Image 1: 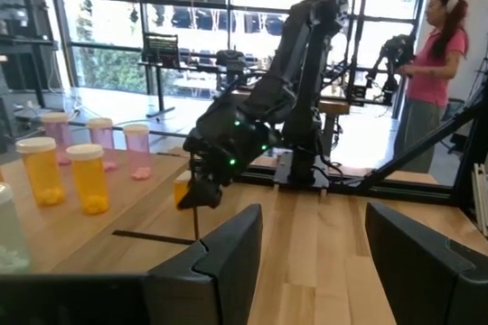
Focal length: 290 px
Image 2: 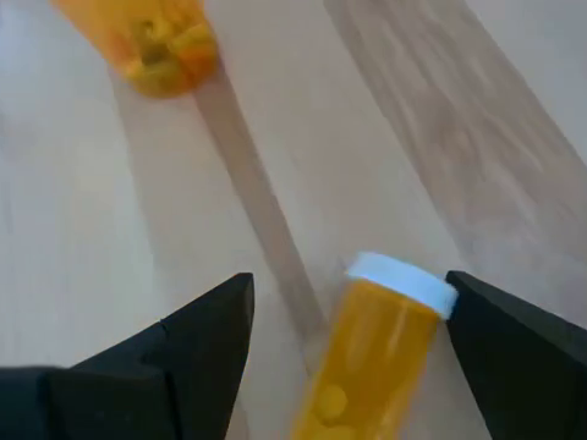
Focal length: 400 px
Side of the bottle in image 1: left.
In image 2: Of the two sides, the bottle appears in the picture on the right.
